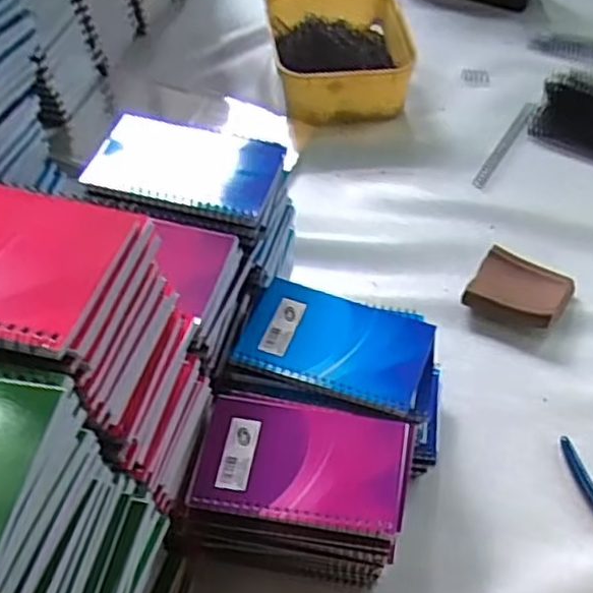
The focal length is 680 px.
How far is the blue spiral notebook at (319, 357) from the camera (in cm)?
49.0
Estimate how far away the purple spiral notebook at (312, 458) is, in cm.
43.9
